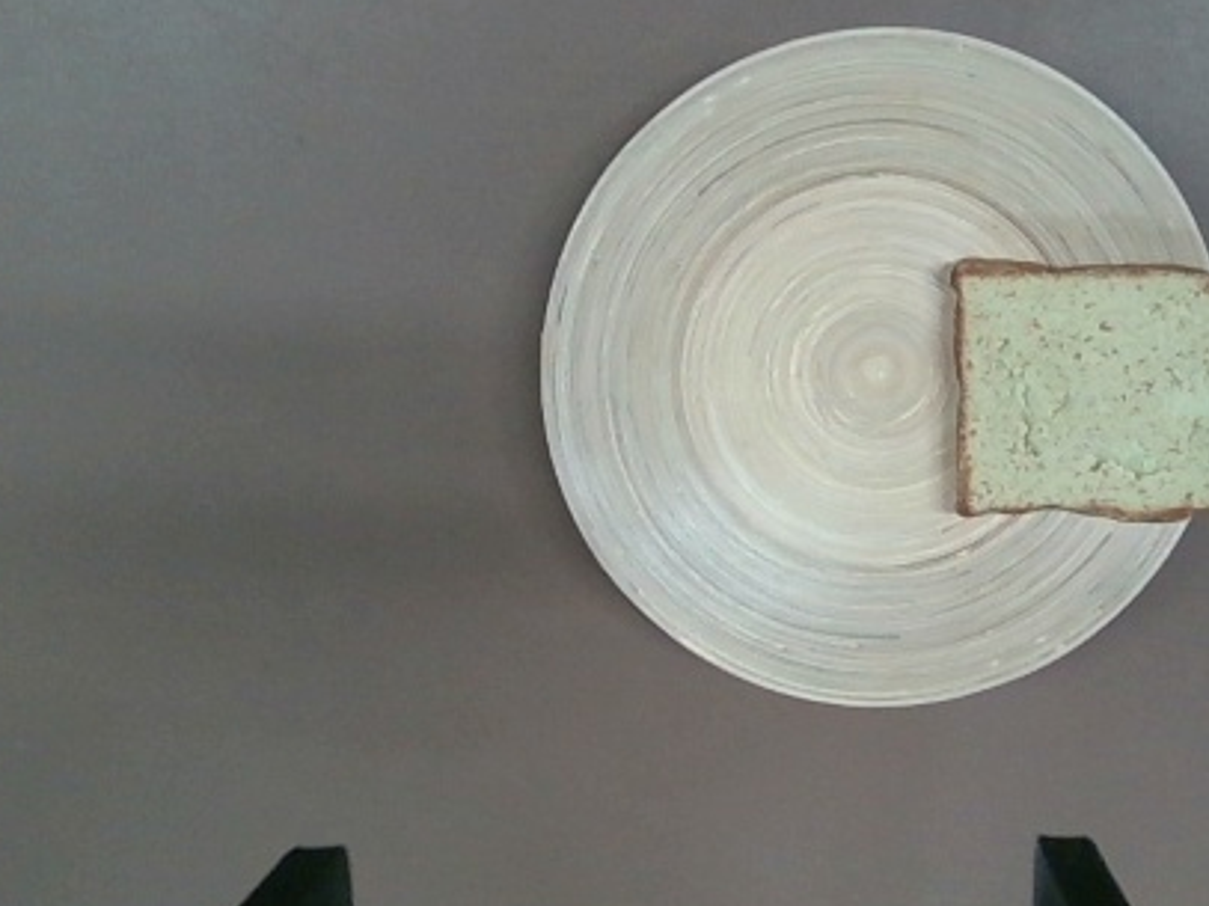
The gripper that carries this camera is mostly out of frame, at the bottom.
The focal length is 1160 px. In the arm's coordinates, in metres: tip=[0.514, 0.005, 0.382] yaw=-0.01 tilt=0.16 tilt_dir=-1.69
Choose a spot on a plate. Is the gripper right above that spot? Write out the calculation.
Plate: at (747, 378)
Spot straight below the gripper: (764, 359)
Gap right in the image: about -0.008 m
Gap up in the image: about -0.009 m
Image right, in the arm's axes = (cos(yaw), sin(yaw)) = (cos(-0.01), sin(-0.01)) = (1.000, -0.010)
Image up, in the arm's axes = (-sin(yaw), cos(yaw)) = (0.010, 1.000)
Move = gap right * image right + gap up * image up = -0.008 * (1.000, -0.010) + (-0.009) * (0.010, 1.000) = (-0.008, -0.009) m
Target = tip + move = (0.514, 0.005) + (-0.008, -0.009) = (0.506, -0.004) m
Distance to move = sqrt((-0.008)^2 + (-0.009)^2) = 0.012 m
Lined up (within 0.02 m)? 0.012 < 0.02, so yes
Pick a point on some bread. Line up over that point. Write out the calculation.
Bread: at (1130, 393)
Spot straight below the gripper: (764, 359)
Gap right in the image: about 0.156 m
Gap up in the image: about -0.009 m
Image right, in the arm's axes = (cos(yaw), sin(yaw)) = (cos(-0.01), sin(-0.01)) = (1.000, -0.010)
Image up, in the arm's axes = (-sin(yaw), cos(yaw)) = (0.010, 1.000)
Move = gap right * image right + gap up * image up = 0.156 * (1.000, -0.010) + (-0.009) * (0.010, 1.000) = (0.156, -0.011) m
Target = tip + move = (0.514, 0.005) + (0.156, -0.011) = (0.670, -0.006) m
Distance to move = sqrt(0.156^2 + (-0.011)^2) = 0.156 m
Lined up before the move (within 0.02 m)? 0.156 >= 0.02, so no
